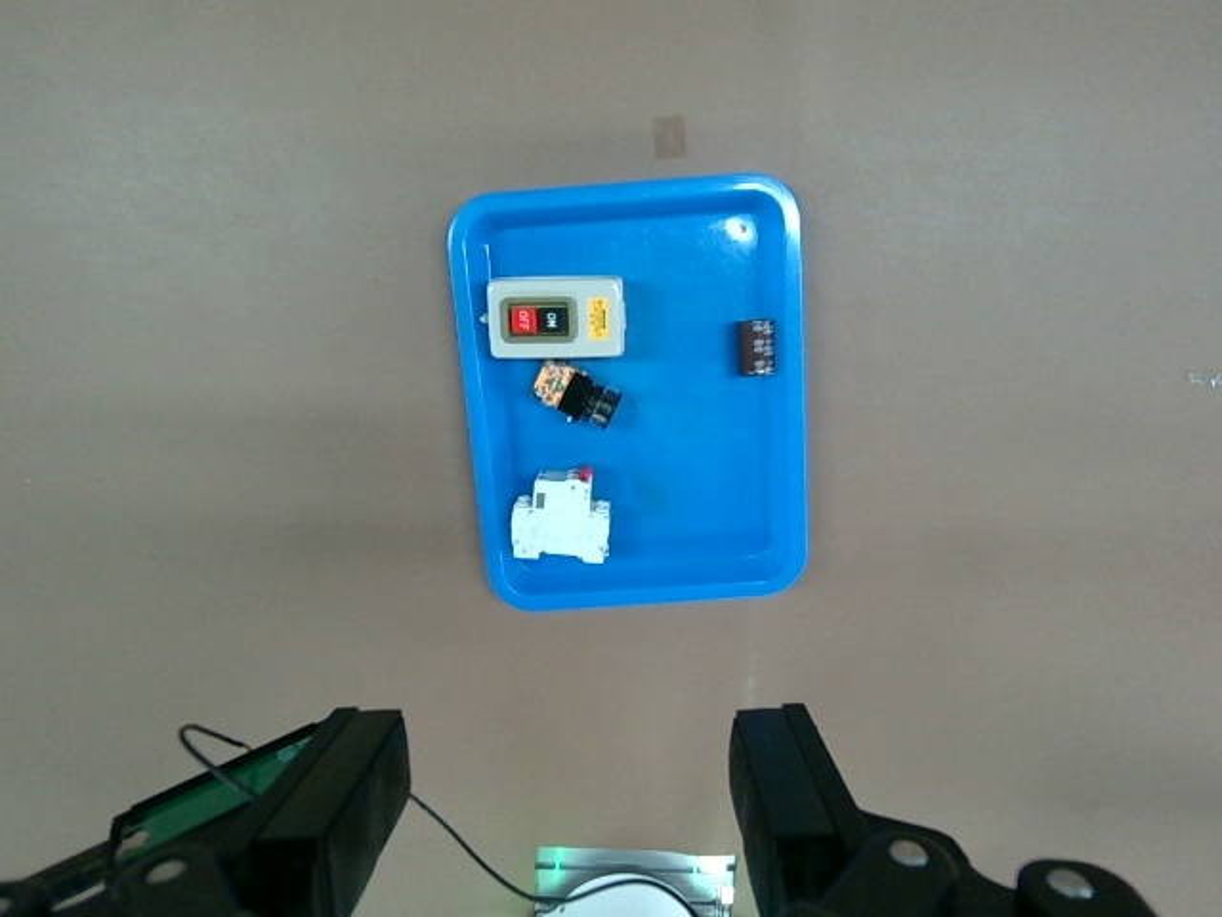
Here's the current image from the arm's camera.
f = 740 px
[request] the blue tray at <697, 459> how wide
[inches] Return JSON.
[reply] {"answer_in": 10.4}
[request] If I'm looking through this camera, how far away is the blue tray at <697, 459>, in inches? Return JSON.
[reply] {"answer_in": 24.4}
